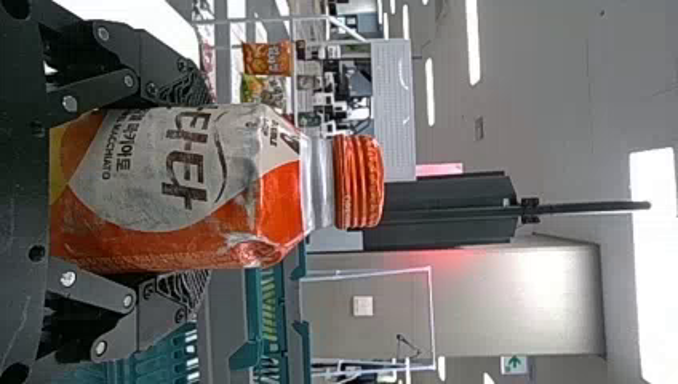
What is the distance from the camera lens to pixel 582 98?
92.50 inches

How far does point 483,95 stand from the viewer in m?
3.973

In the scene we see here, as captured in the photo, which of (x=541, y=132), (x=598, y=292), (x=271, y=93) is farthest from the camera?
(x=541, y=132)

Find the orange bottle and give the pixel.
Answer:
[275,205]

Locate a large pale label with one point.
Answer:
(144, 160)

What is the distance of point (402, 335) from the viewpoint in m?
2.197

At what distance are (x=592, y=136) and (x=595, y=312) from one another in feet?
3.749

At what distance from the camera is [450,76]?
5157 millimetres

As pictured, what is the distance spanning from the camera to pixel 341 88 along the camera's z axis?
27.605 feet

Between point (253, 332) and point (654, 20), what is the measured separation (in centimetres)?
246.6

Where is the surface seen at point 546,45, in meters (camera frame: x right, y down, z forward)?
(1.676, -1.175, 2.779)

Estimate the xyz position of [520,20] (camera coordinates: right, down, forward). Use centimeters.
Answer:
(167.8, -158.0, 317.6)

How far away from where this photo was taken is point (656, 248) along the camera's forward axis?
1721 millimetres

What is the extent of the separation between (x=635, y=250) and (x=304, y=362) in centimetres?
207.1

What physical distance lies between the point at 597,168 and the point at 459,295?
1207 mm

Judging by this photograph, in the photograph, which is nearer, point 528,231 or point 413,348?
point 413,348

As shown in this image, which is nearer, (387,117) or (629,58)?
(387,117)

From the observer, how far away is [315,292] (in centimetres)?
230.5

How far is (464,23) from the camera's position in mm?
4573
